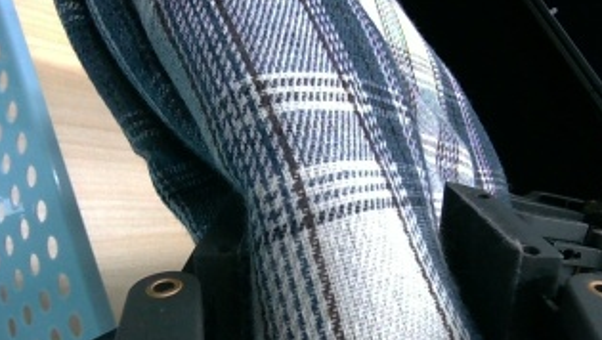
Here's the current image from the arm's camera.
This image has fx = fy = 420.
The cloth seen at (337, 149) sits 6.7 cm from the camera.
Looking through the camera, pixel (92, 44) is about 9.0 cm away.
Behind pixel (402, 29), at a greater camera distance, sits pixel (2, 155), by 5.4 cm.
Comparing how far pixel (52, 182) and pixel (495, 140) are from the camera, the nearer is pixel (52, 182).
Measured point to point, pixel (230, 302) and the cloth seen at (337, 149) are 3.2 cm apart.
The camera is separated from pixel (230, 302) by 7.2 cm.
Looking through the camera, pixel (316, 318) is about 6.0 cm away.
